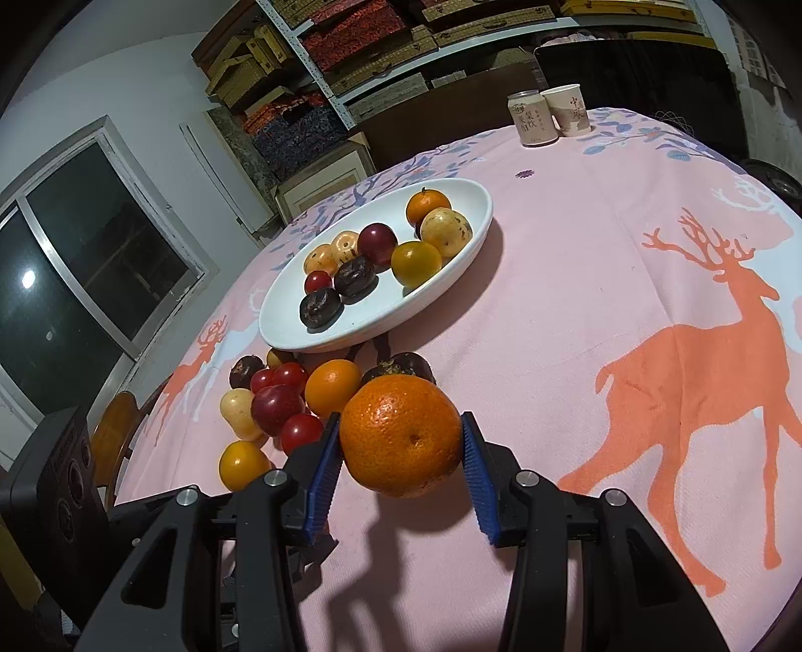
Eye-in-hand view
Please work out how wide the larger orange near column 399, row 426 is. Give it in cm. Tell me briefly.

About 4.4 cm.

